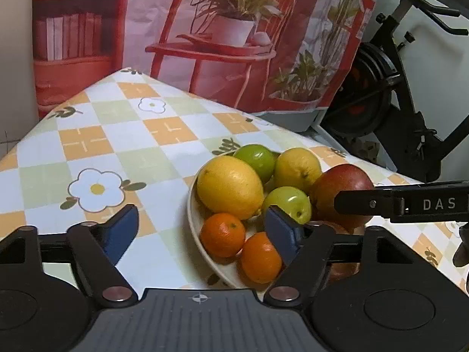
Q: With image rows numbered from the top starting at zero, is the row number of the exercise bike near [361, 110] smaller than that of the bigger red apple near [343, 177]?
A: yes
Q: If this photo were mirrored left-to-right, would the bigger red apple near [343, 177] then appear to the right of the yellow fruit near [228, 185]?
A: no
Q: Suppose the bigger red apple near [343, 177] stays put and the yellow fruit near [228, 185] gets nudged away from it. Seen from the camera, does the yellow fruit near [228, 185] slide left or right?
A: left
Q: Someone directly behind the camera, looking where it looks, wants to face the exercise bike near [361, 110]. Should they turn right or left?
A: right
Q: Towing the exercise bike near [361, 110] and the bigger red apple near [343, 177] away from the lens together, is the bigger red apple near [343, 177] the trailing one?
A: yes
